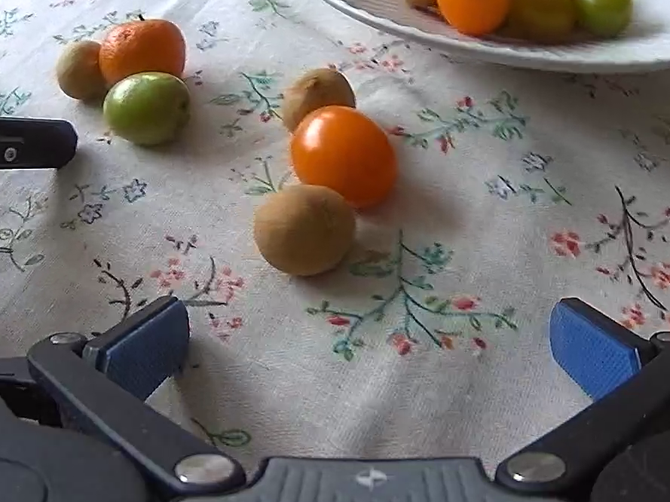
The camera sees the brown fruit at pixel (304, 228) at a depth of 6 inches.
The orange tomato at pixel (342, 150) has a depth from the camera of 7 inches.
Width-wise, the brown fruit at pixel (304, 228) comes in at 1 inch.
